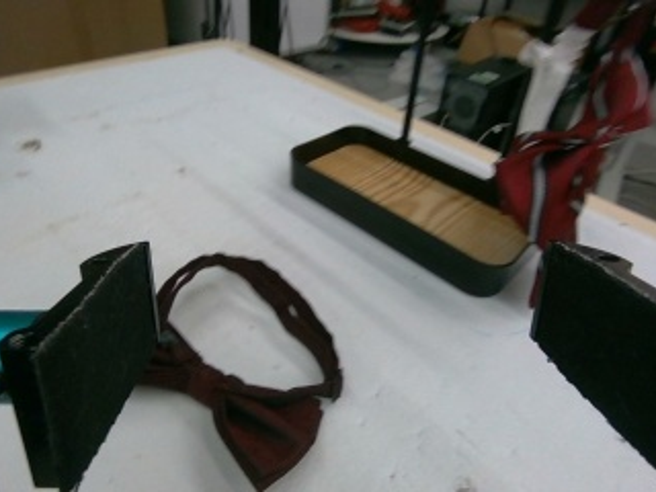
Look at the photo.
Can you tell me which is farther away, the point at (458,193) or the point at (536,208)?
Of the point at (458,193) and the point at (536,208), the one with the larger depth is the point at (458,193).
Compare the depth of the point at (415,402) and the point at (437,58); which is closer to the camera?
Between the point at (415,402) and the point at (437,58), the lens is nearest to the point at (415,402).
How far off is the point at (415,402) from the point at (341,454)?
From the point at (341,454) to the point at (415,402) it is 49 mm.
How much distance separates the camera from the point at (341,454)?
In this image, the depth of the point at (341,454) is roughly 211 mm.
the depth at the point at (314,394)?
The image puts the point at (314,394) at a depth of 221 mm.
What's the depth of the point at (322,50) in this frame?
From the viewpoint of this photo, the point at (322,50) is 2571 mm away.
